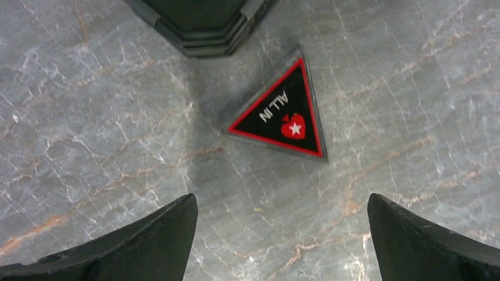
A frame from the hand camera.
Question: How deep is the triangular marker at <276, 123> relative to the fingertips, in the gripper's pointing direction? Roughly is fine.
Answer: About 0.05 meters, forward only.

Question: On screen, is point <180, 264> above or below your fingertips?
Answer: Point <180, 264> appears below the fingertips in the 2D image.

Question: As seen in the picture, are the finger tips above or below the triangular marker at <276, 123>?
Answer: In the picture, the finger tips are below the triangular marker at <276, 123>.

